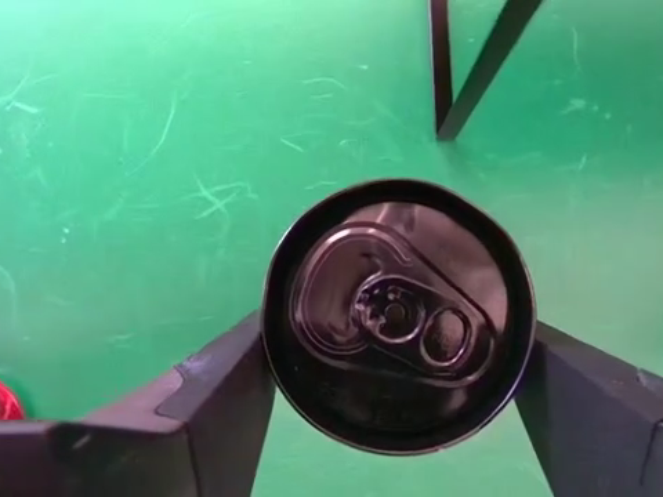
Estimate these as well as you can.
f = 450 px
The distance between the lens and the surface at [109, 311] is 25.4 centimetres.
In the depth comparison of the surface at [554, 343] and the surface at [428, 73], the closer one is the surface at [554, 343].
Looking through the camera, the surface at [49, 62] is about 27.3 centimetres away.
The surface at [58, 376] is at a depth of 25.3 centimetres.
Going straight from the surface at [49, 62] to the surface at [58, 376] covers 18.4 centimetres.
